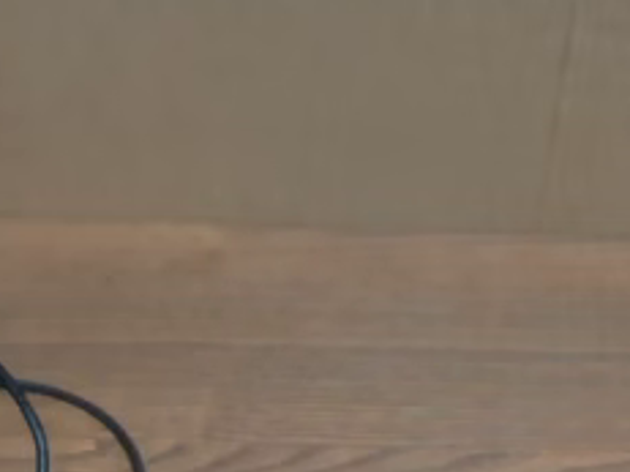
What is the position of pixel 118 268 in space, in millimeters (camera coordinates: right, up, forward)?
(-121, -21, 560)

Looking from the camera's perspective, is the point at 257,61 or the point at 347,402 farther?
the point at 257,61

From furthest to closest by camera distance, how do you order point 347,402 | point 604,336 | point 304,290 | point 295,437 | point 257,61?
point 257,61 → point 304,290 → point 604,336 → point 347,402 → point 295,437

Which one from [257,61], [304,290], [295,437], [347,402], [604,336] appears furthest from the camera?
[257,61]

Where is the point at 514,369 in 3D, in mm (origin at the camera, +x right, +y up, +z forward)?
(105, -70, 458)

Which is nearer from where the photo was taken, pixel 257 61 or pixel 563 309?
pixel 563 309

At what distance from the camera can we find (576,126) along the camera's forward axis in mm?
595

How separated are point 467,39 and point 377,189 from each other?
0.116 metres

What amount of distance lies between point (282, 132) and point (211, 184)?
6.2 cm

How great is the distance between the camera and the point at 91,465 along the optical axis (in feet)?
1.254

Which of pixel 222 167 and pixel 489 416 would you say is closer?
pixel 489 416

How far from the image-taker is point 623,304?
529mm

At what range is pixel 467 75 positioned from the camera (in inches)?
22.98

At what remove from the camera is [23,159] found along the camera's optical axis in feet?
2.021

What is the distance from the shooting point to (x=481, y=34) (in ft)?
1.880

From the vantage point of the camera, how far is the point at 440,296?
0.532m

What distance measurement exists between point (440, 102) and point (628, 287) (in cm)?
17.1

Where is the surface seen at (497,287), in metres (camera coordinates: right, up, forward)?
(0.114, -0.032, 0.545)

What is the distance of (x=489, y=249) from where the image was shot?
597mm

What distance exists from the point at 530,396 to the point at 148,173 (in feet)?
1.020

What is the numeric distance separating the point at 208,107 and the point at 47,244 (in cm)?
13.8

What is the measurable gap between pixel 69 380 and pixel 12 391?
2.8 cm

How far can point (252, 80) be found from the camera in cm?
58.9
